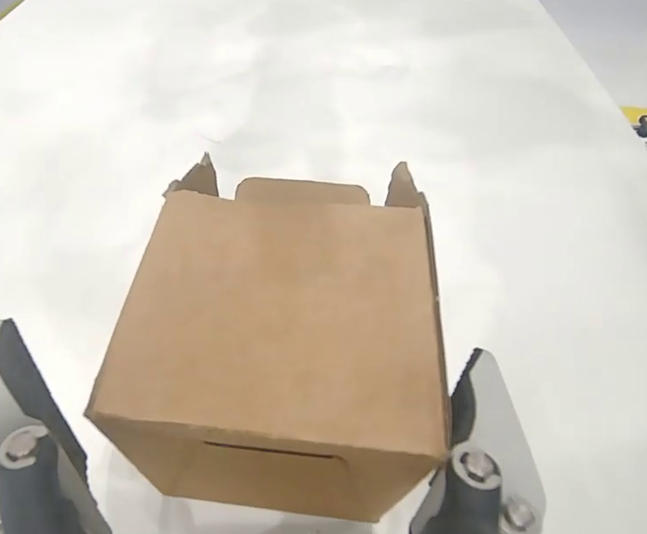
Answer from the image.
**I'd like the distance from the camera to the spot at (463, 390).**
0.107m

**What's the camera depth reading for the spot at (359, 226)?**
0.130m

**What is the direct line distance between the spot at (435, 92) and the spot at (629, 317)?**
0.221m

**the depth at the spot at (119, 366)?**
0.089m

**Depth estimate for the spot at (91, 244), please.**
0.226m

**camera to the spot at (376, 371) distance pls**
0.095m

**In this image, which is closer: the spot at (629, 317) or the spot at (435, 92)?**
The spot at (629, 317)

